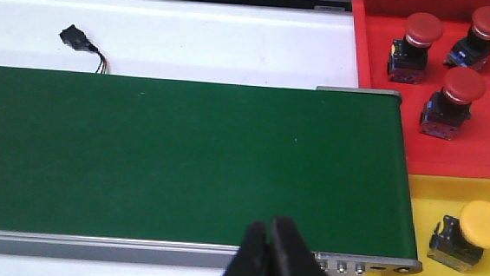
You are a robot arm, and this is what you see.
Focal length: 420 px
(1) If you stood in front of the camera looking at it, would the red button at (x=465, y=83) be on your left?
(a) yes
(b) no
Solution: a
(2) To hold on to the red button at (x=465, y=83) with a single half-width crop, which side should I cut away, left or right?
(a) right
(b) left
Solution: b
